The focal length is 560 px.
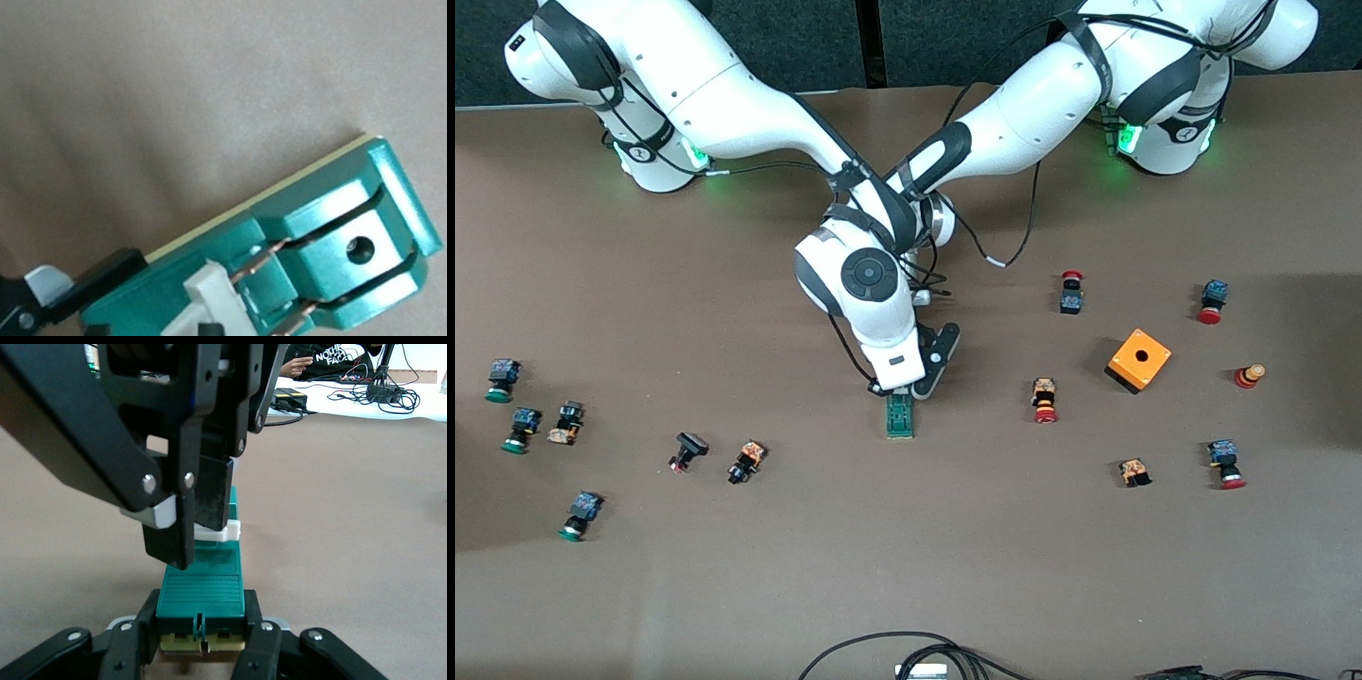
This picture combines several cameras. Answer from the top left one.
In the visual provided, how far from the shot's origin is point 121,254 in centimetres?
19.8

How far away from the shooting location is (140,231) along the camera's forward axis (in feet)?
0.697

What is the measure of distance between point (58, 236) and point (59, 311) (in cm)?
3.8

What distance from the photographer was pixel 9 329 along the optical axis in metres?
0.171

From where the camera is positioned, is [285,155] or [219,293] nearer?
[219,293]

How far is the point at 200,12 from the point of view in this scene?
8.12 inches

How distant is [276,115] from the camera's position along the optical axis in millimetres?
212

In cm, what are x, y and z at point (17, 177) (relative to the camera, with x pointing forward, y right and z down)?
(20.8, -7.8, 0.4)

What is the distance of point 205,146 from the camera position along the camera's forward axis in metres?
0.211

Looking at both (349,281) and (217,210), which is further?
(217,210)

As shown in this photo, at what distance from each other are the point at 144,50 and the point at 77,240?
7.7cm

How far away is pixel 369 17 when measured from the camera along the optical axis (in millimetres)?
211

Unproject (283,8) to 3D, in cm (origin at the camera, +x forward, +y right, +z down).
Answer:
(20.8, 2.2, -5.9)

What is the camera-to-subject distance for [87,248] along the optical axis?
0.695 feet

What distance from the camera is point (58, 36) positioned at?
20.4 cm

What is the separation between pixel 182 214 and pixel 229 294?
5.4cm

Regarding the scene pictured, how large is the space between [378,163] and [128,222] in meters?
0.093

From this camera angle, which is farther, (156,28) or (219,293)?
(156,28)

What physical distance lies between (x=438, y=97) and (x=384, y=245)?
7.4 cm

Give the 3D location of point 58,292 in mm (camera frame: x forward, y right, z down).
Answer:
(182, -55, 41)

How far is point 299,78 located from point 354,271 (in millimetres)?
76
